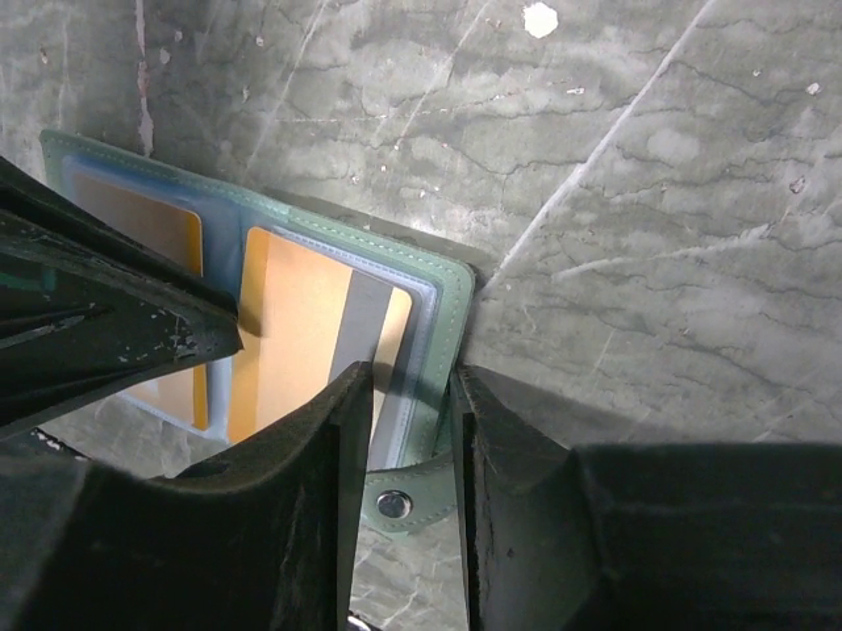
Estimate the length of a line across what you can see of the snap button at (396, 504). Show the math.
Physical size ~ 1.3 cm
Endpoints: (376, 504), (412, 504)
Size in pixels = 412 - 376 = 36 px
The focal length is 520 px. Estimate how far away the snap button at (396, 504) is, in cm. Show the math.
Distance = focal length * physical size / size in pixels = 520 * 1.3 / 36 = 18.8 cm
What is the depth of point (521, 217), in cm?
12.9
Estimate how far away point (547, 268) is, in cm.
13.1
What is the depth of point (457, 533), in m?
0.175
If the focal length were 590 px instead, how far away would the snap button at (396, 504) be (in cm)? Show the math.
Distance = focal length * physical size / size in pixels = 590 * 1.3 / 36 = 21.3 cm
